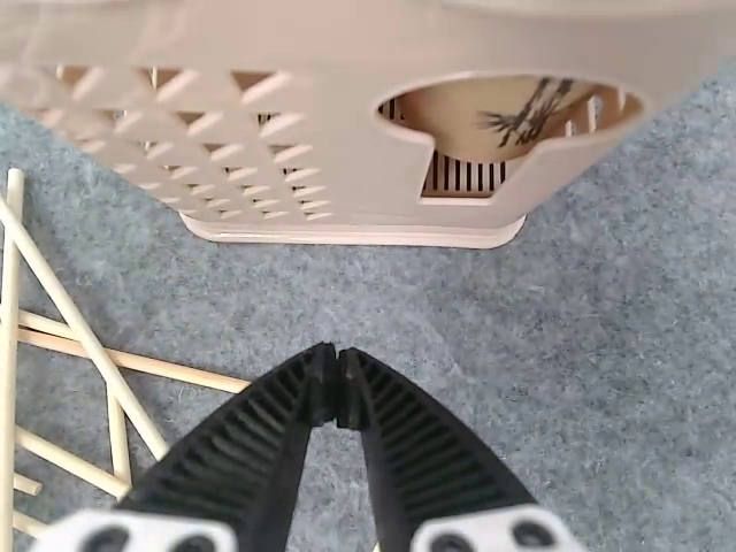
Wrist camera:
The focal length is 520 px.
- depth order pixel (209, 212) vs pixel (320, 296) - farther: pixel (320, 296)
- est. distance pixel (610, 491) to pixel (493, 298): 3.4 inches
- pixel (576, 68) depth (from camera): 3.2 inches
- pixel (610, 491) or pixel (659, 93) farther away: pixel (610, 491)
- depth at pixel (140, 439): 8.0 inches
